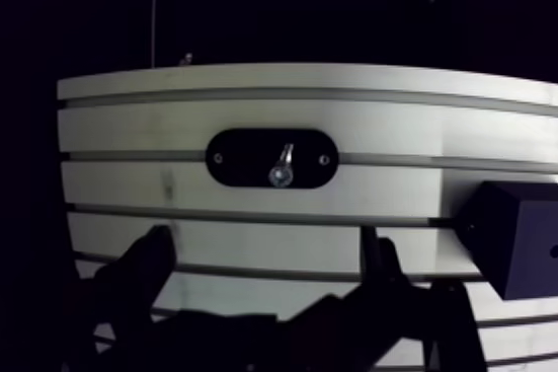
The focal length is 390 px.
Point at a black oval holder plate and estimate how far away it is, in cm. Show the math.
Position in the image: (244, 150)
Opposite edges: (206, 158), (338, 158)
Span in pixels = 338 - 206 = 132 px
True span: about 10.3 cm
Depth = focal length * true span / span in pixels = 390 * 10.3 / 132 = 30.4 cm
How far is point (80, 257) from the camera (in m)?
0.328
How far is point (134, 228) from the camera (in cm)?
31.8
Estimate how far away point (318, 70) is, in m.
0.288
